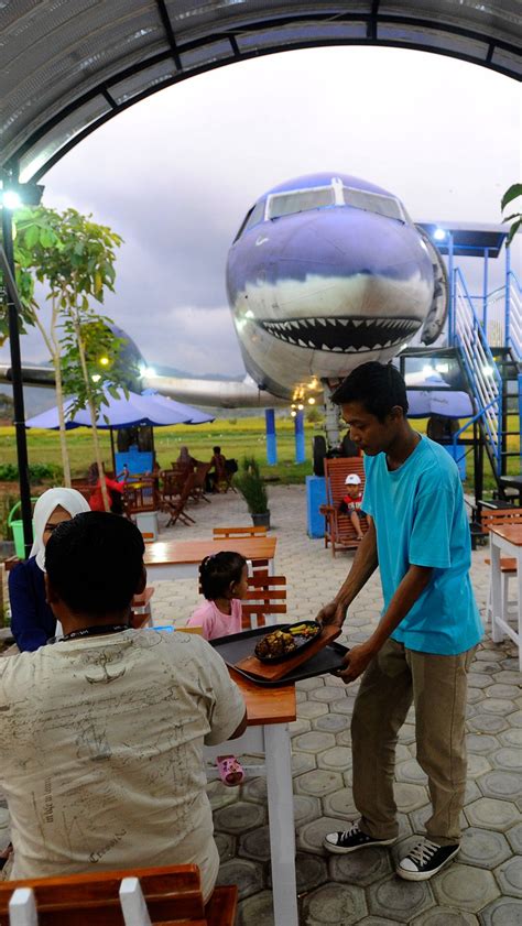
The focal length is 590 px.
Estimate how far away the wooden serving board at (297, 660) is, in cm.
204.7
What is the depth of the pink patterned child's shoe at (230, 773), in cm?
305.5
